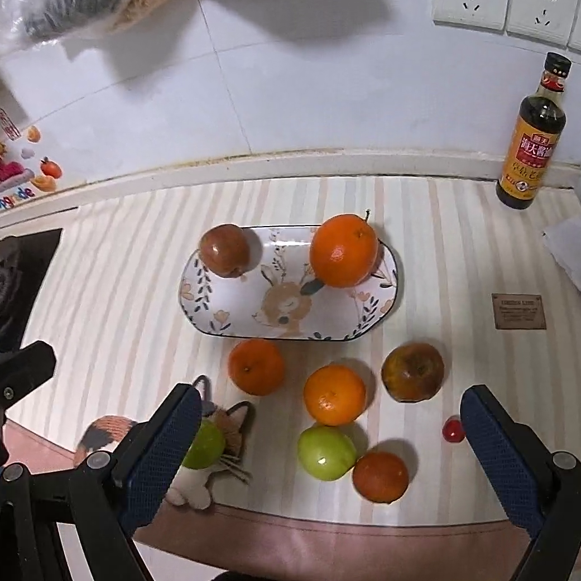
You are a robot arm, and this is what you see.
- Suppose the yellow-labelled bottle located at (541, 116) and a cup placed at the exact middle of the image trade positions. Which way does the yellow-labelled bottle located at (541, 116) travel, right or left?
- left
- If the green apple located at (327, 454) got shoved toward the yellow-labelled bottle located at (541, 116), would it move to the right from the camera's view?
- yes
